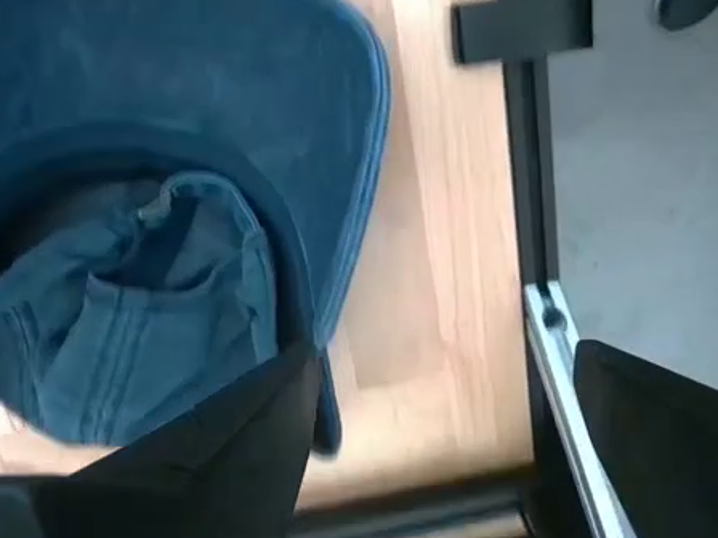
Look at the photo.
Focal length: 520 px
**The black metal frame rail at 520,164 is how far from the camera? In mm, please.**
Roughly 242 millimetres from the viewpoint.

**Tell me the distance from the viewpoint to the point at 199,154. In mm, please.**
Roughly 223 millimetres.

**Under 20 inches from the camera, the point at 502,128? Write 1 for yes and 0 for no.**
1

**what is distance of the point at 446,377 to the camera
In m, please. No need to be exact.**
About 0.28 metres.

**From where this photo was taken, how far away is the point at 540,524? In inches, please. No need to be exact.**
Its depth is about 11 inches.

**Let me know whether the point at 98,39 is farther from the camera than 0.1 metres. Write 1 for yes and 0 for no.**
1

